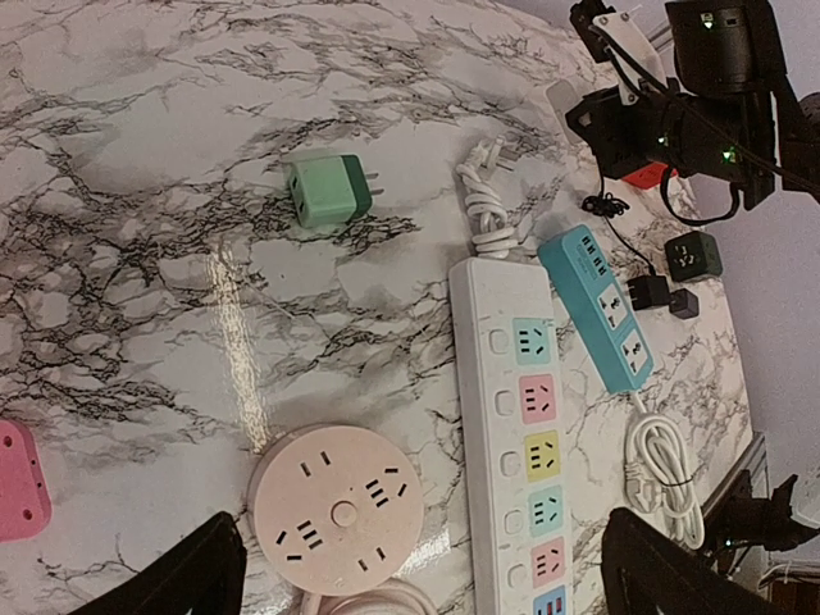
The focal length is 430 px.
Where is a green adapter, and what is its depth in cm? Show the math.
Pixel: (328, 186)
Opposite edges: (292, 196), (368, 185)
Apparent size = sqrt((368 - 292)^2 + (196 - 185)^2) = 77 px
Actual size: about 5.0 cm
Distance from the camera = focal length * actual size / apparent size = 430 * 5.0 / 77 = 27.9 cm
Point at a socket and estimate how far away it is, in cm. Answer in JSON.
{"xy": [542, 445], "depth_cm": 29.2}
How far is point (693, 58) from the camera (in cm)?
19.1
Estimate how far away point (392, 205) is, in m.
0.312
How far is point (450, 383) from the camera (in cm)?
30.2
